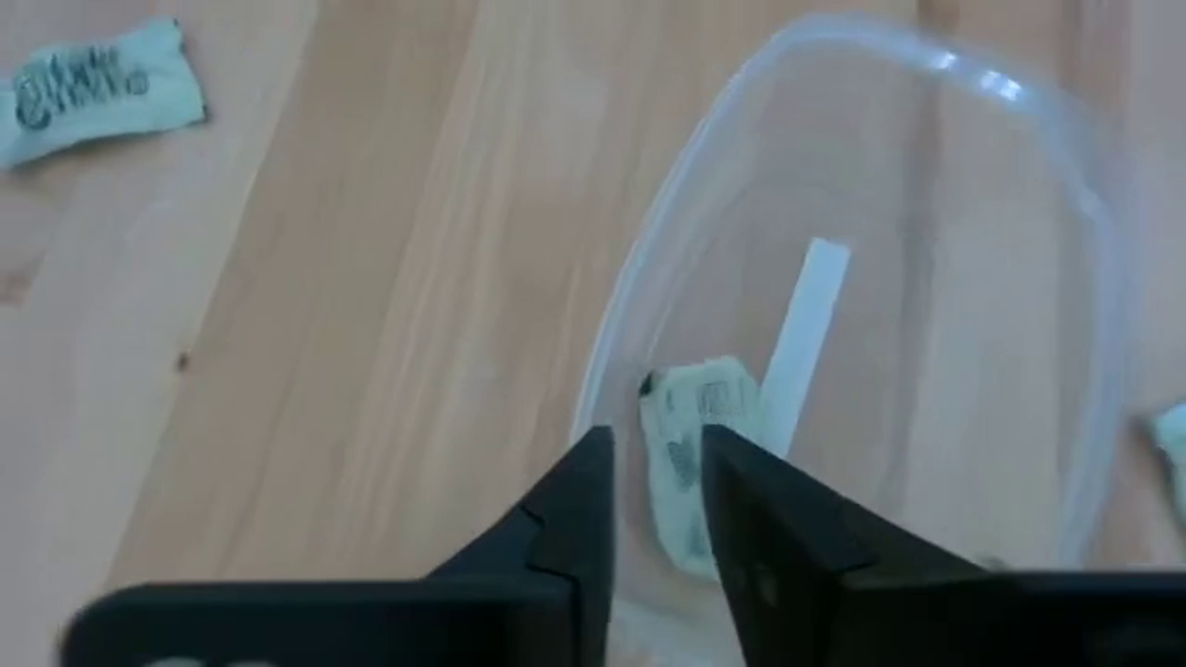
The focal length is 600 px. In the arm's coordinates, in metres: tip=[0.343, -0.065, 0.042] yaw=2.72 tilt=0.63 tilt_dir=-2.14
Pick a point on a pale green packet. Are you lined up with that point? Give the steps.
Pale green packet: pixel (100, 89)
Going straight down, the gripper lands at: (617, 464)
Gap right in the image ~ -0.149 m
Gap up in the image ~ 0.105 m
Image right, in the arm's axes = (cos(yaw), sin(yaw)) = (cos(2.72), sin(2.72)) = (-0.912, 0.409)
Image up, in the arm's axes = (-sin(yaw), cos(yaw)) = (-0.409, -0.912)
Move = gap right * image right + gap up * image up = -0.149 * (-0.912, 0.409) + 0.105 * (-0.409, -0.912) = (0.093, -0.157) m
Target = tip + move = (0.343, -0.065) + (0.093, -0.157) = (0.436, -0.222) m
Length of the move = sqrt(0.093**2 + (-0.157)**2) = 0.182 m
Lined up (within 0.02 m)? 0.182 >= 0.02, so no
